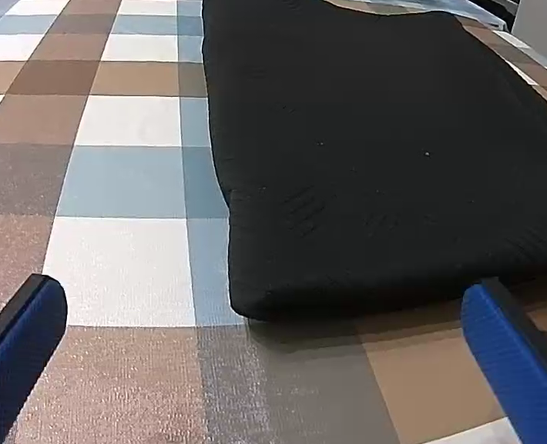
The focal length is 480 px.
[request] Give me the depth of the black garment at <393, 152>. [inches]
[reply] Its depth is about 12.1 inches.
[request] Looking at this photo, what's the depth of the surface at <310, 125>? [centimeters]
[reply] About 32.0 centimeters.
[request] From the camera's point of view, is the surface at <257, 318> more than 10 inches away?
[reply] no
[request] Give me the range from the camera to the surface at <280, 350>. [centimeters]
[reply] The camera is 19.5 centimeters from the surface at <280, 350>.
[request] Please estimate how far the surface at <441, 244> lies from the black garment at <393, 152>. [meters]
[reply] Just about 0.092 meters.
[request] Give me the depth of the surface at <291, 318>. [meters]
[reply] The depth is 0.207 meters.
